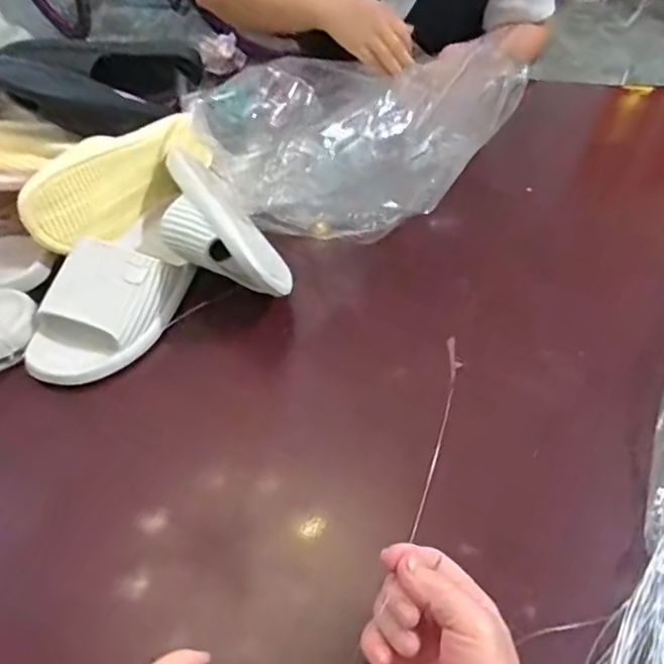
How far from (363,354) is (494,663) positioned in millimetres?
332

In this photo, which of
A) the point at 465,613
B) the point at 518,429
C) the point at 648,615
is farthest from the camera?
the point at 518,429

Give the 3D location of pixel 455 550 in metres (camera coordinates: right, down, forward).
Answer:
(0.094, 0.166, 0.461)

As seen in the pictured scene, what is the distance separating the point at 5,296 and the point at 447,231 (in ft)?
1.590

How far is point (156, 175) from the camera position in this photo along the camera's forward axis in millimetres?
706

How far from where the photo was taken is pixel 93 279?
590 mm

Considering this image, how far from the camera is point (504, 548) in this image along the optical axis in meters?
0.464

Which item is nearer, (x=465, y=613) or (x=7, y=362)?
(x=465, y=613)

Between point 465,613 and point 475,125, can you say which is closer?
point 465,613

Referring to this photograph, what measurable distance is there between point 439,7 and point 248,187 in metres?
0.486

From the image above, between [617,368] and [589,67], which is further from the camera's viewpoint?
[589,67]

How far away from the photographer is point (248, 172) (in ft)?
2.288

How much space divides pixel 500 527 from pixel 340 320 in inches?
9.82

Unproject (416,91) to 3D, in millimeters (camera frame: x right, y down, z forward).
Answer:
(103, -293, 739)

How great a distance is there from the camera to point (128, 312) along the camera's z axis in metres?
0.578

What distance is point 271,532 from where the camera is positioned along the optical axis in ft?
1.956

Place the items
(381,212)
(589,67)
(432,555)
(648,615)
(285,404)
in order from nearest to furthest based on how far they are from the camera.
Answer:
(432,555) < (648,615) < (285,404) < (381,212) < (589,67)

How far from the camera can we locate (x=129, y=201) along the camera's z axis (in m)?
0.688

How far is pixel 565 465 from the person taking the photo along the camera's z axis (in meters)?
0.508

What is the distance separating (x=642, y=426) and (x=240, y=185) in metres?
0.473

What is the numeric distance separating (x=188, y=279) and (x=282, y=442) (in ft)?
0.644

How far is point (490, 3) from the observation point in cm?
92.6

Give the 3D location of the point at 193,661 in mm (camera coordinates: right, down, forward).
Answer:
(-85, 201, 370)
